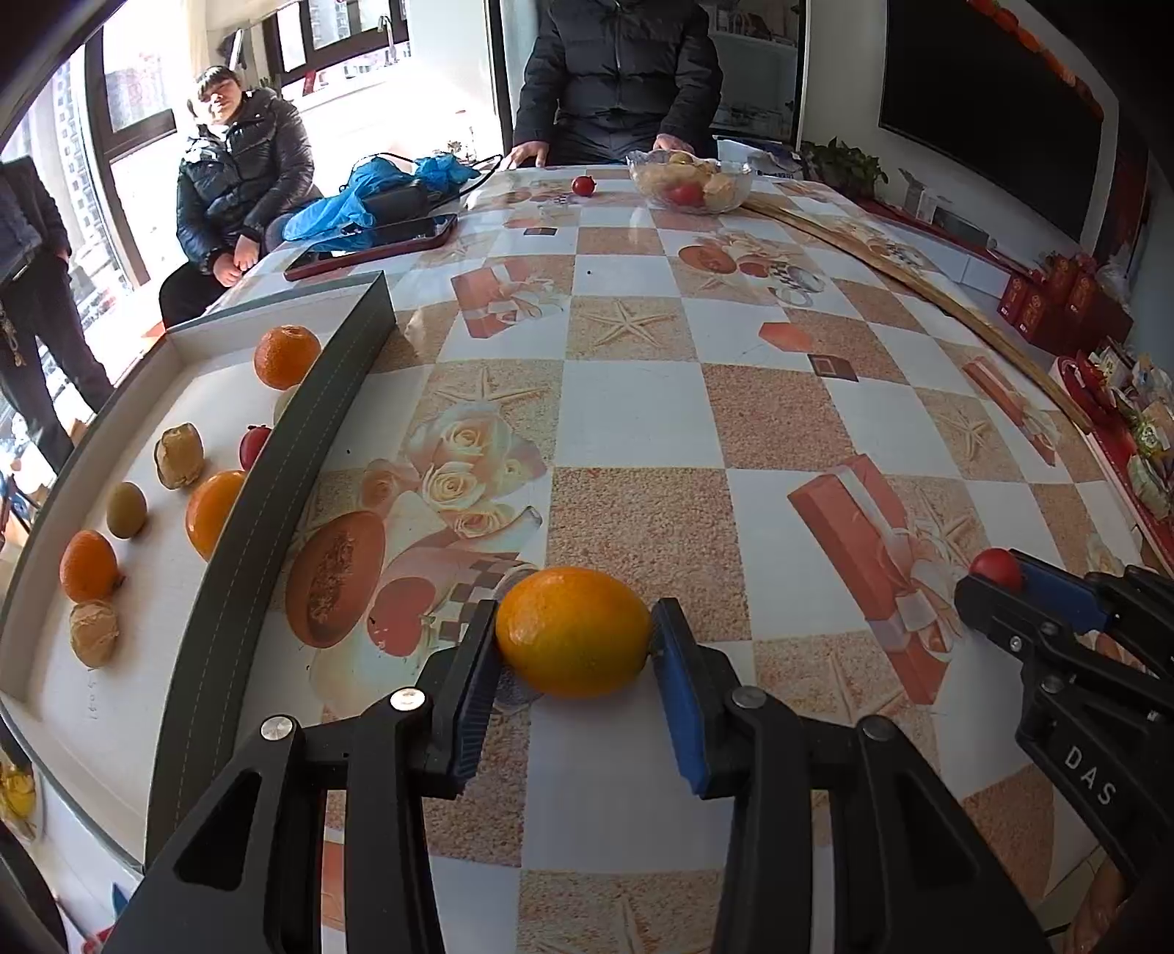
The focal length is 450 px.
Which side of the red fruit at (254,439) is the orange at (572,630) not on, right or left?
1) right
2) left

2

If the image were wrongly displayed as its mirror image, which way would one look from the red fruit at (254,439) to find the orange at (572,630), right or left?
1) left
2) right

1

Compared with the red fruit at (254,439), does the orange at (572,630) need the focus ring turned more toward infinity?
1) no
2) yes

1

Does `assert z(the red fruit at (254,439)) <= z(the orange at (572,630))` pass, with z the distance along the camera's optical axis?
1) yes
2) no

2

